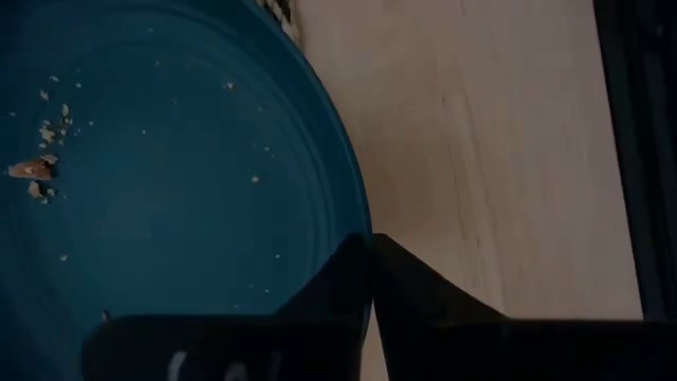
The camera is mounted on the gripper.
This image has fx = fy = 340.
Q1. Compare the depth of the spot at pixel x=176, y=361 and the spot at pixel x=399, y=150. Which is farther?
(1) the spot at pixel x=176, y=361
(2) the spot at pixel x=399, y=150
A1. (2) the spot at pixel x=399, y=150

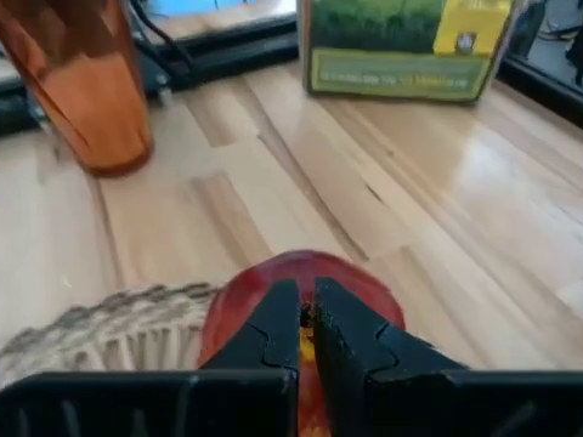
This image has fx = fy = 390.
Q2. Compare the depth of the spot at pixel x=417, y=132 and the spot at pixel x=106, y=130. Which is farther?
(1) the spot at pixel x=417, y=132
(2) the spot at pixel x=106, y=130
A2. (1) the spot at pixel x=417, y=132

